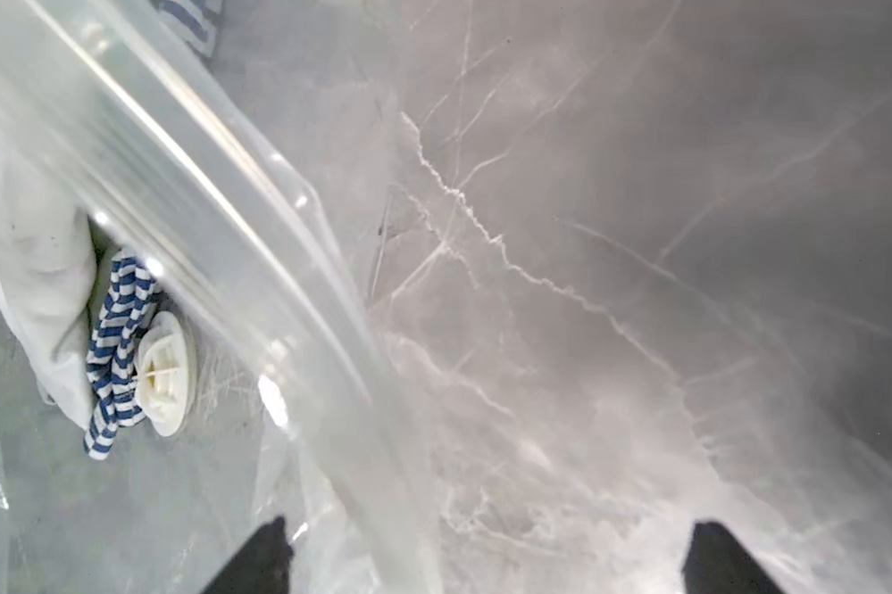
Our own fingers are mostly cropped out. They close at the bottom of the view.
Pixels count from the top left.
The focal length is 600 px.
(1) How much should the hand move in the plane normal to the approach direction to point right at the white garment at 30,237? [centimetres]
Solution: Move 18.6 cm left and 3.3 cm down.
